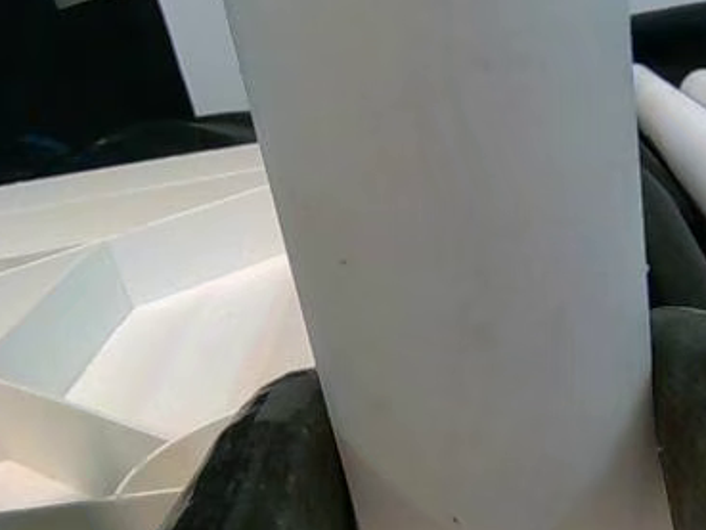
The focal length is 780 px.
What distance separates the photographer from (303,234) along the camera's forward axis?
0.075 m

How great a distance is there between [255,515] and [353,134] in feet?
0.114

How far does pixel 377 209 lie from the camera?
0.223 feet

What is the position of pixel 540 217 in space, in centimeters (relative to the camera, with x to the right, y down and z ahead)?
(1.6, -0.4, 6.6)

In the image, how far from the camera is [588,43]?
6.5cm

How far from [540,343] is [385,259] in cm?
1.6

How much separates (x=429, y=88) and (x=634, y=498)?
1.86 inches

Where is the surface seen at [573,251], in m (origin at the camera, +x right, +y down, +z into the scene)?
(0.020, -0.001, 0.068)

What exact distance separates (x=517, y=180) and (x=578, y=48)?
1.2cm

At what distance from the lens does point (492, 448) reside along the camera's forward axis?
0.236 ft

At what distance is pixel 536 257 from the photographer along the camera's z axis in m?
0.067

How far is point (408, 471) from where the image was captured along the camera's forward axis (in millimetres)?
76

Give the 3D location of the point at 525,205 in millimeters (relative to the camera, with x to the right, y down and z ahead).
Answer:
(15, -5, 66)

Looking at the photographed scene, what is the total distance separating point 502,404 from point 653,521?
2.5cm

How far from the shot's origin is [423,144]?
6.5 cm

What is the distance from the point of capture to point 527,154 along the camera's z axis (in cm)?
6.5

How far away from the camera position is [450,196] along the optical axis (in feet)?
0.215

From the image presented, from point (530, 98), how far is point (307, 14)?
0.020 meters
